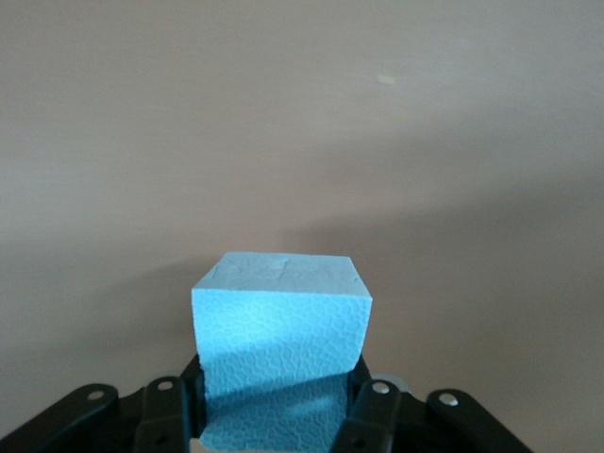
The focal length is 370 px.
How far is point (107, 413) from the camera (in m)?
0.105
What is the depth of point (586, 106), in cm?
26.9
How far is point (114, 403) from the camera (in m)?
0.109
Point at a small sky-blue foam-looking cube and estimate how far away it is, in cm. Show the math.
Location: (281, 318)
Endpoints: (195, 327), (370, 308)
Size in the image = √((370 − 195)² + (327 − 308)²) = 176 px
Actual size ≈ 5.4 cm
Depth = focal length × actual size / size in the image = 370 × 5.4 / 176 = 11.4 cm
